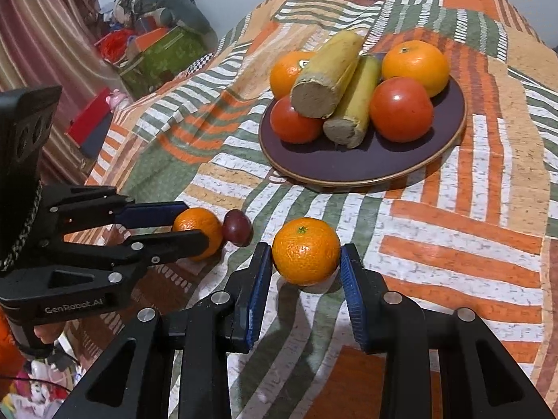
<question>Is it wrong to say that the tomato near <401, 108> sits right of the dark red fruit near <238, 228> from the camera's point of view?
(1) yes (2) no</question>
<answer>(2)</answer>
<question>Pushing the dark red fruit near <238, 228> over toward the tomato near <401, 108>: right or left, camera view?
(1) left (2) right</question>
<answer>(2)</answer>
